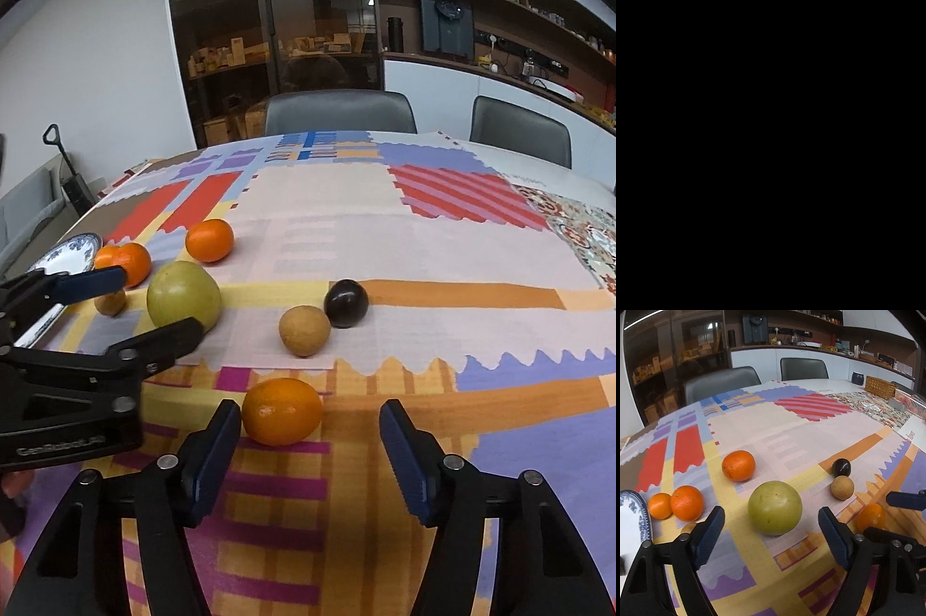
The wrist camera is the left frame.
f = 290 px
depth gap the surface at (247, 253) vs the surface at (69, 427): 17.1 cm.
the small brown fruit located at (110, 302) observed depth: 19.0 cm.
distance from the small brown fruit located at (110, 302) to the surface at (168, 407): 10.8 cm.
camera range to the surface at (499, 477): 6.3 cm.
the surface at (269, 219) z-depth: 27.6 cm.
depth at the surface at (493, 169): 38.4 cm.
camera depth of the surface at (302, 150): 46.2 cm.
